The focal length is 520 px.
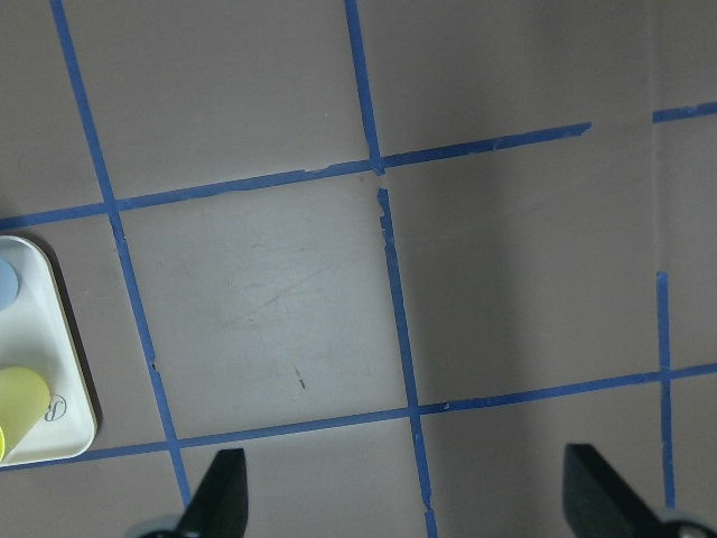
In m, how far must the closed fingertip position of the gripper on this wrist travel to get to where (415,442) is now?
0.376

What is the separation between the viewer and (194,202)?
465mm

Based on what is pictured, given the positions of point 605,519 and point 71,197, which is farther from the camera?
point 71,197

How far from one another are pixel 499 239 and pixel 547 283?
2.43 inches

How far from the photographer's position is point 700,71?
17.12 inches

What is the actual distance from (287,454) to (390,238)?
242 millimetres

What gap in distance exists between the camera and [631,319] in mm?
485

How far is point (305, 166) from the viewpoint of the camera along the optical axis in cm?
45.7

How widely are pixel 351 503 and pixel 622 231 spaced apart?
0.374 m

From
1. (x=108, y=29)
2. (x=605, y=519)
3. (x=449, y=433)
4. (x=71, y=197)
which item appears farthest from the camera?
(x=449, y=433)

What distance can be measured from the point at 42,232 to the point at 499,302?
0.424 m

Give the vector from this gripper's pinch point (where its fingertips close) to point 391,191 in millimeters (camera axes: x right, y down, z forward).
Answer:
(14, -128, 301)

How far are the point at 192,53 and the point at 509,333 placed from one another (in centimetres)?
37.5

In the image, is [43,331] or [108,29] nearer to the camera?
[108,29]

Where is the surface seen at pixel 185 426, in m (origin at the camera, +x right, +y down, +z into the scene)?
(-0.175, 0.154, 0.516)

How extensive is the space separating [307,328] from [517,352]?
20.0 cm

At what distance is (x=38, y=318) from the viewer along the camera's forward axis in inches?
19.20

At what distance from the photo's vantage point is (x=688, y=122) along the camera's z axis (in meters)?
0.444

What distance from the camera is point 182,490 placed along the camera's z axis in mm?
532

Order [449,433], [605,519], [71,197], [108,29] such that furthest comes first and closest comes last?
1. [449,433]
2. [71,197]
3. [108,29]
4. [605,519]

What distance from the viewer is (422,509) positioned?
1.751 feet

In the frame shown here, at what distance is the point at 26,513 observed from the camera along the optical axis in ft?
1.774

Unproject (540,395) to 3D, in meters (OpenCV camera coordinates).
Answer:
(0.173, 0.120, 0.503)

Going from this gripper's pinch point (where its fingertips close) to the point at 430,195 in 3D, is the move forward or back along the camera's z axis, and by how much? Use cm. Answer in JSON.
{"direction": "forward", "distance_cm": 30.1}

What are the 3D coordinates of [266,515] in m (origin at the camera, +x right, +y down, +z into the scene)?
(-0.099, 0.253, 0.537)

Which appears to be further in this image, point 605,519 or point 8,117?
point 8,117

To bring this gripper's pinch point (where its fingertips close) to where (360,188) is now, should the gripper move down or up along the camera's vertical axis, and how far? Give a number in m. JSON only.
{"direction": "up", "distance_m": 0.130}
